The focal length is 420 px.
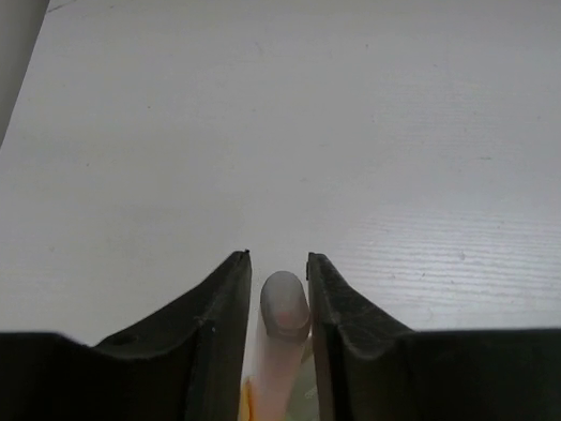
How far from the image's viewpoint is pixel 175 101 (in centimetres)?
35.5

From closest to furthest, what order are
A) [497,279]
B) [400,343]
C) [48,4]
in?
[400,343]
[497,279]
[48,4]

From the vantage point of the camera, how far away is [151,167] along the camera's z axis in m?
0.33

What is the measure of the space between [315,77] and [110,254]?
0.720 feet

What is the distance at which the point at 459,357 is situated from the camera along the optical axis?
1.26 inches

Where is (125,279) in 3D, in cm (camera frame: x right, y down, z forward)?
(-10.9, 4.8, 29.8)

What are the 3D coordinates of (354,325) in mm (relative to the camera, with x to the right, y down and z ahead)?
(15, 22, 81)

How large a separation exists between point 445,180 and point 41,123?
1.084 ft

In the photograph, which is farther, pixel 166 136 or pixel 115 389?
pixel 166 136

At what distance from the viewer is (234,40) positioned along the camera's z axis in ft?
1.25

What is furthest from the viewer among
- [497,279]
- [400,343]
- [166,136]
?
[166,136]

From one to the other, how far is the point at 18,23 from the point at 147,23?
12.2 cm

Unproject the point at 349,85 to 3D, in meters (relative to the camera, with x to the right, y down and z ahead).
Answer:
(0.060, -0.108, 0.360)

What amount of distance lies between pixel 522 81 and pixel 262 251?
0.27 meters

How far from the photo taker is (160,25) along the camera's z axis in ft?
1.27

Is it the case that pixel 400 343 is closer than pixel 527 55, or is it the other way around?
pixel 400 343

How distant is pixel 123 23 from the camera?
0.39 m

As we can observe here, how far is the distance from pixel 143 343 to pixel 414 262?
0.26 meters

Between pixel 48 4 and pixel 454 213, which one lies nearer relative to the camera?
pixel 454 213

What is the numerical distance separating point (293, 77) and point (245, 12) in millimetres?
88

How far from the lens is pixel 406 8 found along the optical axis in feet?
1.29

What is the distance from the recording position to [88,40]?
38.2 centimetres

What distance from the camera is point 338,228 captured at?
1.018ft
